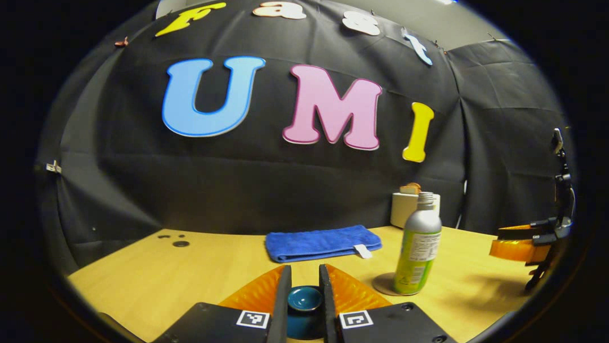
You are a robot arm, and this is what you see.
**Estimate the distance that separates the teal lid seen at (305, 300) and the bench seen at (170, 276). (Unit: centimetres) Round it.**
32 centimetres

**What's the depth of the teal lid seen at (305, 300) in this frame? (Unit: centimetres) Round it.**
9 centimetres

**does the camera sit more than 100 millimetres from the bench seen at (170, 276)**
yep

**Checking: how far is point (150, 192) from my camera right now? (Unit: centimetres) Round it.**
45 centimetres

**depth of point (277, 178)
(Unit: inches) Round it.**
23 inches

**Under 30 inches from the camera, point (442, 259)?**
yep

